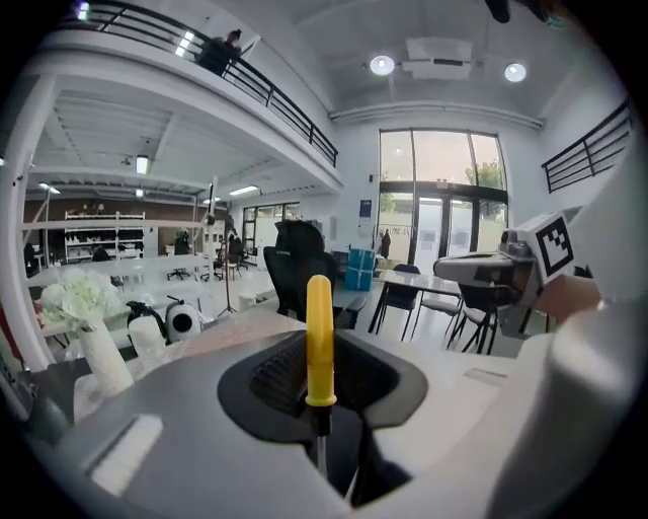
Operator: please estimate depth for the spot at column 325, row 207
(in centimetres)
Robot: 454.1
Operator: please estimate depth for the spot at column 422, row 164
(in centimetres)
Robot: 338.8
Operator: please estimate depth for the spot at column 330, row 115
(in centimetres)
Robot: 369.8
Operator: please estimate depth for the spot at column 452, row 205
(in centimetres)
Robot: 320.4
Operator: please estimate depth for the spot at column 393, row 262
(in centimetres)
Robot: 399.4
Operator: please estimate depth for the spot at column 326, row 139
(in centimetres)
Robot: 347.2
